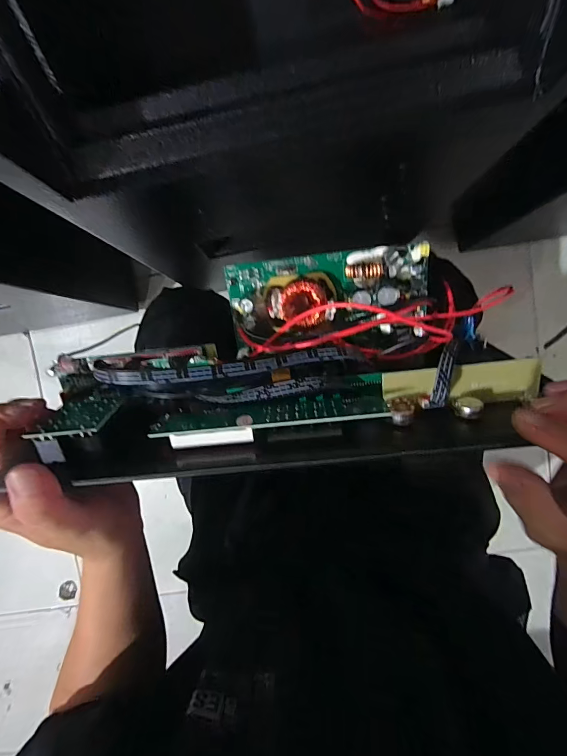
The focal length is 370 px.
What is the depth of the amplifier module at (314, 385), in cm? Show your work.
Endpoints: (26, 433), (540, 391)
Physical size ≈ 36.9 cm
Size in pixels = √((540 − 26)² + (433 − 391)²) = 516 px
Distance = focal length × physical size ÷ size in pixels = 370 × 36.9 ÷ 516 = 26.5 cm
